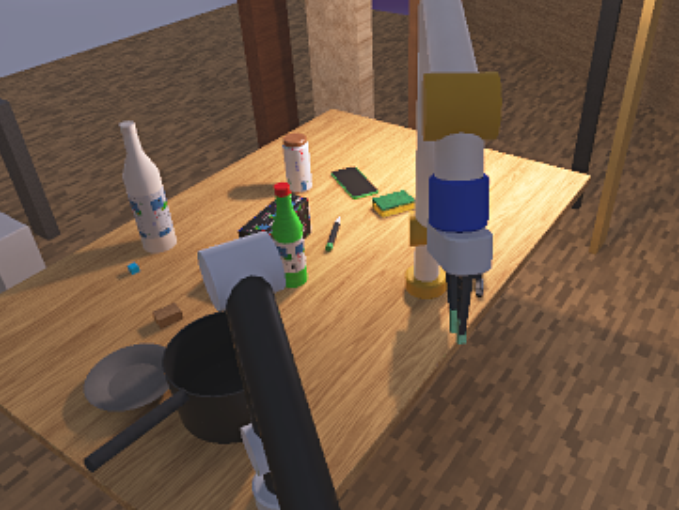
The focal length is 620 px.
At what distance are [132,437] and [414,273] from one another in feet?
2.07

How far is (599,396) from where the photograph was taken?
6.829 feet

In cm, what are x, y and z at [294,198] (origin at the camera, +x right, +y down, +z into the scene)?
(-10.1, -12.8, 144.0)

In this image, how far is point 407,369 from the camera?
1.12 meters

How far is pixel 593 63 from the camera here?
2.64 meters

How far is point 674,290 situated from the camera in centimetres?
250.2

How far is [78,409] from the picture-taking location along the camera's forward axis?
1094 mm

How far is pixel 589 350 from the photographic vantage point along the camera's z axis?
2257 millimetres

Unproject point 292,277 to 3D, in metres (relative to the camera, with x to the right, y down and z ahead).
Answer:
(-0.096, 0.048, 1.313)

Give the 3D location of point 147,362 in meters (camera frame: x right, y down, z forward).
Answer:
(-0.350, 0.199, 1.168)

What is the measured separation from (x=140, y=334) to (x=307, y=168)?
0.62 metres

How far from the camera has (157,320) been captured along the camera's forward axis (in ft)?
4.09

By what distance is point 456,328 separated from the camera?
71.9 cm

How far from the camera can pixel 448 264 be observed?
2.083 ft
